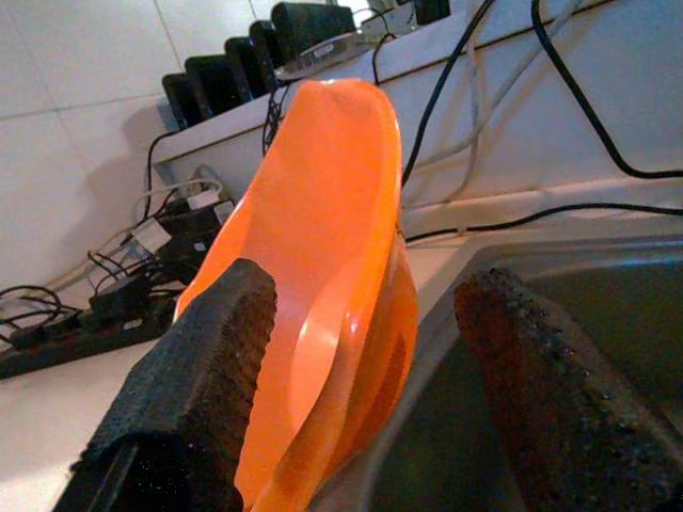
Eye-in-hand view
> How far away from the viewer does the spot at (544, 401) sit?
68 mm
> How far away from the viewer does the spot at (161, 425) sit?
56 mm
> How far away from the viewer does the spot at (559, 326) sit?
71 mm
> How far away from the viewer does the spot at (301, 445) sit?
87 mm
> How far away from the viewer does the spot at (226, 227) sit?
259 mm
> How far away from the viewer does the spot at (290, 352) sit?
234 mm
